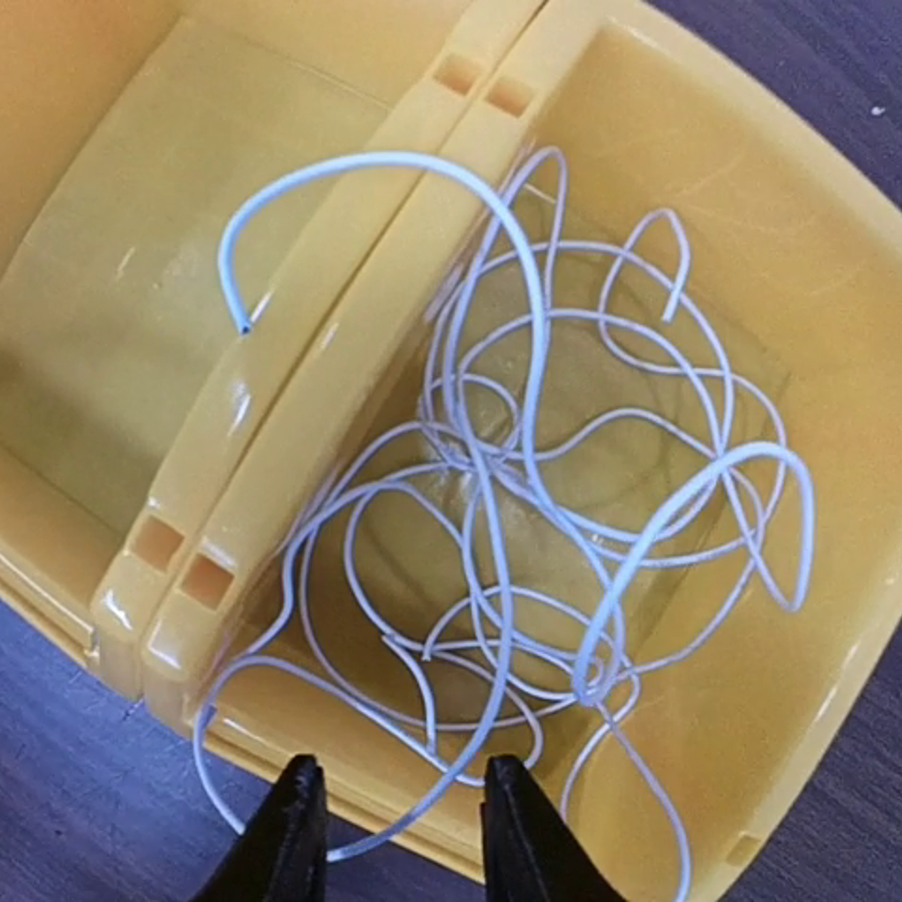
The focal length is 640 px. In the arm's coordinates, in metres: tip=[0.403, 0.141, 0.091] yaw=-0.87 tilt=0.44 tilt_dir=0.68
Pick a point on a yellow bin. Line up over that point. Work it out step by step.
Yellow bin: at (15, 348)
Spot straight below the gripper: (400, 657)
Error right in the picture ≈ -0.113 m
Error up in the picture ≈ 0.088 m
Picture right, in the arm's axes = (cos(yaw), sin(yaw)) = (cos(-0.87), sin(-0.87)) = (0.645, -0.764)
Picture up, in the arm's axes = (-sin(yaw), cos(yaw)) = (0.764, 0.645)
Move = error right × picture right + error up × picture up = -0.113 × (0.645, -0.764) + 0.088 × (0.764, 0.645) = (-0.006, 0.143) m
Target = tip + move = (0.403, 0.141) + (-0.006, 0.143) = (0.397, 0.284) m
Distance to move = √((-0.006)² + 0.143²) = 0.143 m
Lined up to begin with (within 0.02 m)? 0.143 ≥ 0.02, so no
